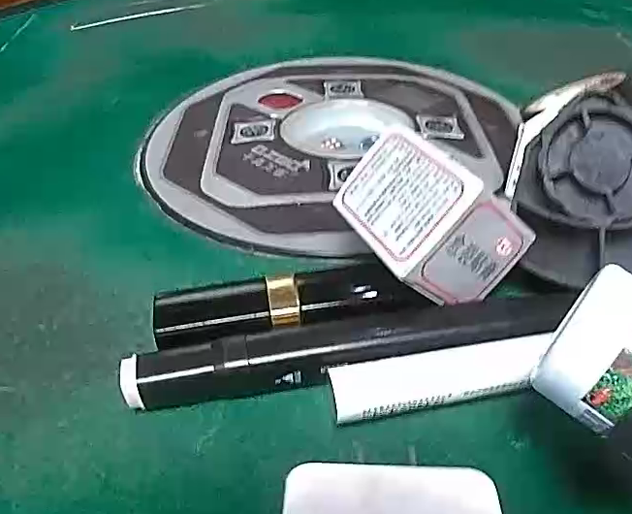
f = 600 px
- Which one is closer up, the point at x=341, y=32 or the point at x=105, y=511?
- the point at x=105, y=511
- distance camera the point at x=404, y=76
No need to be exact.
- 33 cm
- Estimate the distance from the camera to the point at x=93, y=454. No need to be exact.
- 15 cm
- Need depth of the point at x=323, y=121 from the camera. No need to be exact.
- 29 cm
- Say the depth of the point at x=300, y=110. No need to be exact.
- 30 cm
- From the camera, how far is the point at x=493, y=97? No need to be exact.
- 32 cm
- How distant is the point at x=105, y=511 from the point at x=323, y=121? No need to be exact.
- 21 cm
